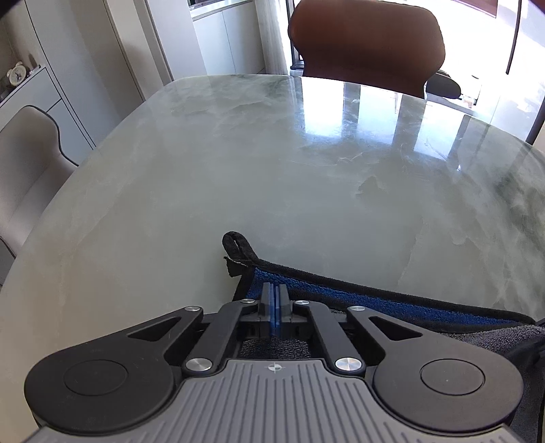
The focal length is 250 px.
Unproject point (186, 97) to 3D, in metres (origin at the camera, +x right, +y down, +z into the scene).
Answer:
(-0.149, -0.228, 0.378)

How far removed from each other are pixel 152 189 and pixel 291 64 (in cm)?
222.1

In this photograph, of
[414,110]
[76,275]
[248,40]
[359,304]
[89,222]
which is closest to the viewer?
[359,304]

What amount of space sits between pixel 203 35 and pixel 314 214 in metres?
1.592

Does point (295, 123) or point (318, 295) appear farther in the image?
point (295, 123)

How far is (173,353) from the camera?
0.069m

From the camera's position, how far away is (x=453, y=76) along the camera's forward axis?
1.536m

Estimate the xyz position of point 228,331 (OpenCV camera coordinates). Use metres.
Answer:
(-0.015, 0.033, 0.080)

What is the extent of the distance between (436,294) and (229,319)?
15.1 centimetres

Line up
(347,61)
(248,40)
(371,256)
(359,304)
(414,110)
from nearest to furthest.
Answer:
1. (359,304)
2. (371,256)
3. (414,110)
4. (347,61)
5. (248,40)

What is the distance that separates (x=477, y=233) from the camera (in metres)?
0.177

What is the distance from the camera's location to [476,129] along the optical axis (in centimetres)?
26.5

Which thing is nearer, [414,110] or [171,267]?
[171,267]

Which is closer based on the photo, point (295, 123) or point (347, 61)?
point (295, 123)

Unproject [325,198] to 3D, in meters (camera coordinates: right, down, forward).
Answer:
(0.044, -0.028, 0.216)

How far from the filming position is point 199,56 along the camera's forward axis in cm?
103.8

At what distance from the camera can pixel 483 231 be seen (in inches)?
6.98

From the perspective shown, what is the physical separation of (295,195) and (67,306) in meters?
0.248

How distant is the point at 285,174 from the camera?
0.238m

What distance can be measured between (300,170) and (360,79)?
2.017 feet

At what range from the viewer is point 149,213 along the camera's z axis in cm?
23.3

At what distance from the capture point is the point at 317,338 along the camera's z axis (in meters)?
0.078

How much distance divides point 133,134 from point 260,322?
371mm
